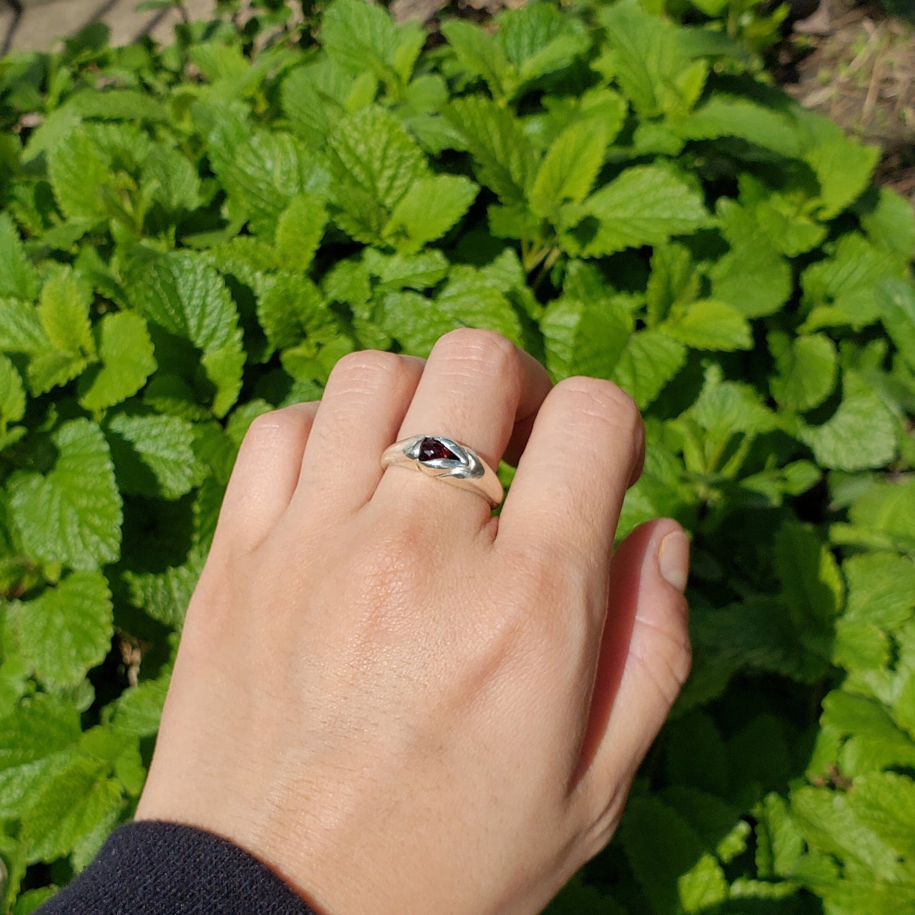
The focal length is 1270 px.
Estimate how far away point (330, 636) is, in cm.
23.7
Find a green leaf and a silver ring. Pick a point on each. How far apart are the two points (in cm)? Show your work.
Green leaf: at (193, 315), depth ~ 31.2 cm
Silver ring: at (446, 464), depth ~ 24.3 cm
Difference across the image ~ 7.2 cm
Depth difference = 31.2 - 24.3 = 6.9 cm
Straight-line distance = sqrt(difference across the image**2 + depth difference**2) = sqrt(7.2**2 + 6.9**2) = 10.0 cm
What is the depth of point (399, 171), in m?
0.337
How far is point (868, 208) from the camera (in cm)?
40.9
